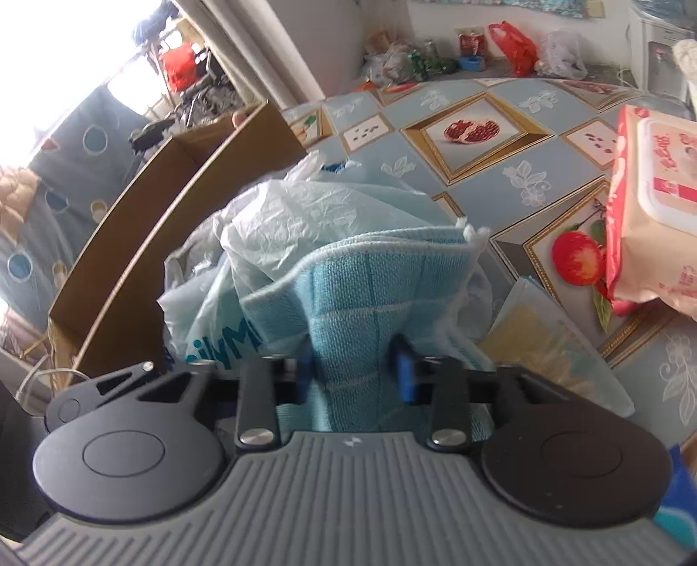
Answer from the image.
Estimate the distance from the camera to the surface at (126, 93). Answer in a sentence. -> The camera is 177.0 centimetres from the surface at (126, 93).
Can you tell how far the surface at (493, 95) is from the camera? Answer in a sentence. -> The surface at (493, 95) sits about 35.4 centimetres away.
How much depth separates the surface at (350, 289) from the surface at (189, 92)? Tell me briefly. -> Approximately 155.0 centimetres.
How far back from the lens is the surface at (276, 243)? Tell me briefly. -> Roughly 15.3 centimetres from the viewpoint.
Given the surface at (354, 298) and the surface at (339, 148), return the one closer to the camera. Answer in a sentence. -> That would be the surface at (354, 298).
